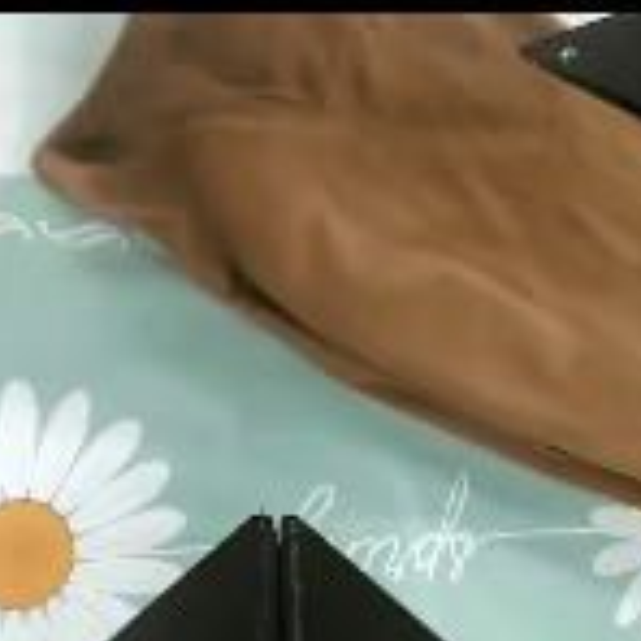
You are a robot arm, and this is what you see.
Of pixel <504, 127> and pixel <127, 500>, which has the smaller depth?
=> pixel <127, 500>
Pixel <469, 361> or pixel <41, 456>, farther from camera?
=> pixel <469, 361>
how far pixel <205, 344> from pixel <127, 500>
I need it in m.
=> 0.065
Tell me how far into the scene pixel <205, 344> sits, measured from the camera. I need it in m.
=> 0.392
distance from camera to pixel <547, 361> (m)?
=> 0.442
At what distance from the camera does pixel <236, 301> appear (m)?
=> 0.394
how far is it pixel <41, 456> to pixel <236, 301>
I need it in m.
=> 0.093
